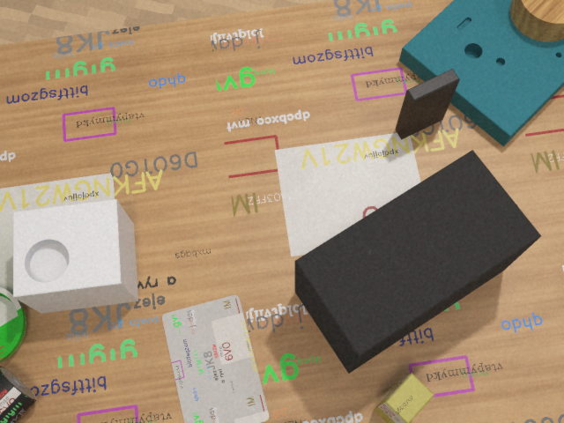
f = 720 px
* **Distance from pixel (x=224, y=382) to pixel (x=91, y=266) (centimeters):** 12 cm
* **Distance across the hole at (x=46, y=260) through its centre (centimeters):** 3 cm
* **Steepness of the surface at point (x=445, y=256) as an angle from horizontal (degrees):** 0 degrees
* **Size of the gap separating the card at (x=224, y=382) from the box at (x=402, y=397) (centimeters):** 7 cm
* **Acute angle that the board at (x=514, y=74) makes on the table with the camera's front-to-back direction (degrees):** 48 degrees
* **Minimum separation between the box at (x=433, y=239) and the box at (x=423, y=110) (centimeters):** 5 cm
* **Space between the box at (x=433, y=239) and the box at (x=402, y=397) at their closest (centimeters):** 2 cm
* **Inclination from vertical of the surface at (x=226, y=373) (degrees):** 90 degrees
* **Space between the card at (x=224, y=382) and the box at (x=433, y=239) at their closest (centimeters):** 4 cm
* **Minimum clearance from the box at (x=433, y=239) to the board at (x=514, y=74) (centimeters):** 6 cm
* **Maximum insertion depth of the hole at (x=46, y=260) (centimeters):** 1 cm
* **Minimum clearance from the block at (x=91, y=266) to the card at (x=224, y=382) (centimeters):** 2 cm
